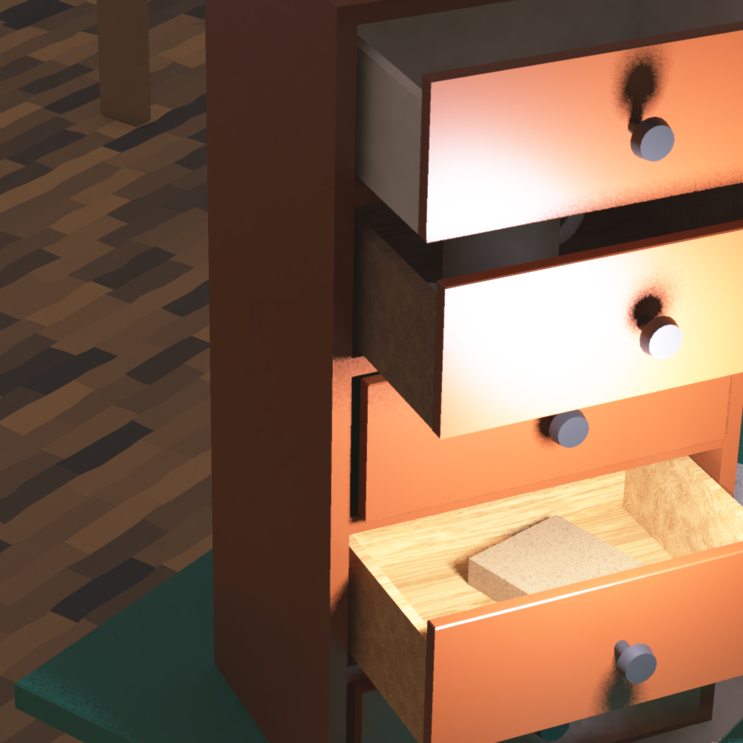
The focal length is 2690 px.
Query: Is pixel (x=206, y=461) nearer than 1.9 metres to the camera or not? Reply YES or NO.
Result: NO
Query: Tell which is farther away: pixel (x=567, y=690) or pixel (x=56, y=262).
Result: Pixel (x=56, y=262)
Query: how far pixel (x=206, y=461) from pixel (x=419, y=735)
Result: Approx. 2.01 metres
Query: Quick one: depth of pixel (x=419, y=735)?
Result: Approx. 1.80 metres
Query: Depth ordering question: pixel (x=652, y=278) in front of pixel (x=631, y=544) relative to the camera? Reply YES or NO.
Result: YES
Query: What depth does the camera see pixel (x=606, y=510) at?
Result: Approx. 2.06 metres
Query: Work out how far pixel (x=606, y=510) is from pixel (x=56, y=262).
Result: Approx. 2.38 metres
